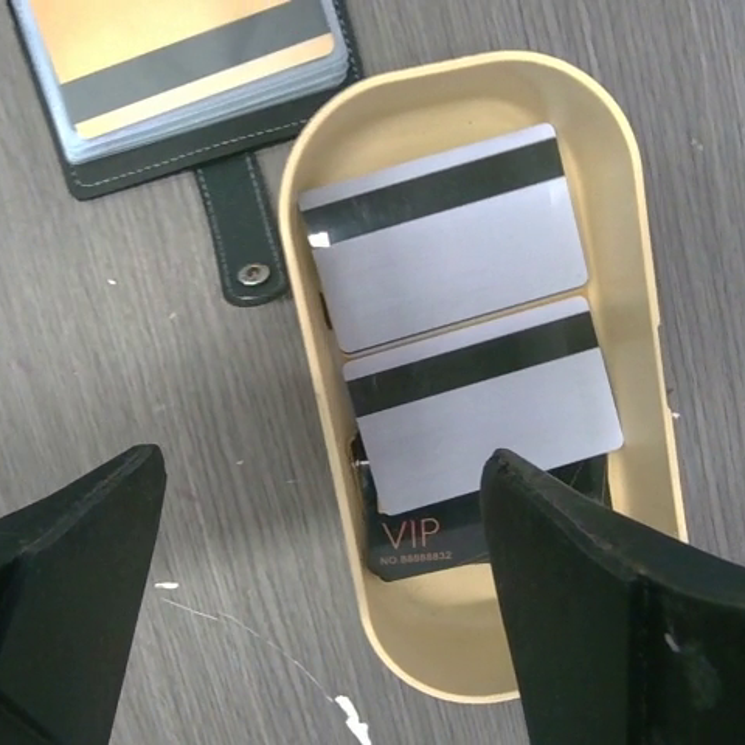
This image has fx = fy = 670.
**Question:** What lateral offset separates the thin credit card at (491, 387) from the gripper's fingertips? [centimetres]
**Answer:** 5.6 centimetres right

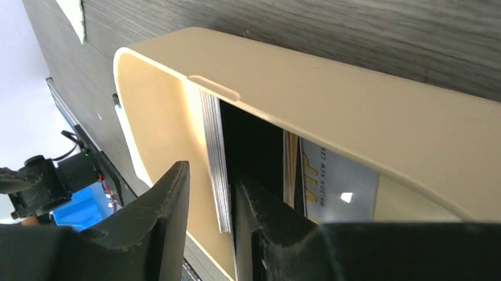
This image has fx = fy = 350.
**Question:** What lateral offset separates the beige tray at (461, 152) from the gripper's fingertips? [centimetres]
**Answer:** 5.3 centimetres right

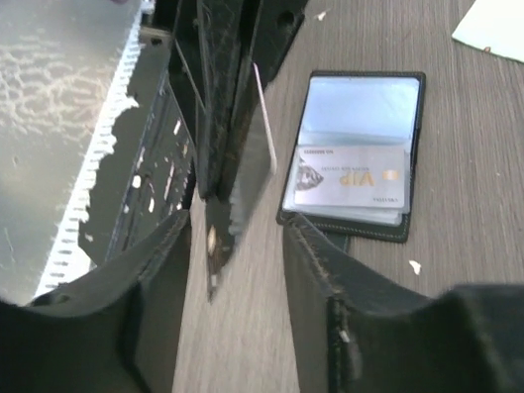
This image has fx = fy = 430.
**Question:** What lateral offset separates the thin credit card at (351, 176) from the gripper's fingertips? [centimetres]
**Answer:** 9.2 centimetres right

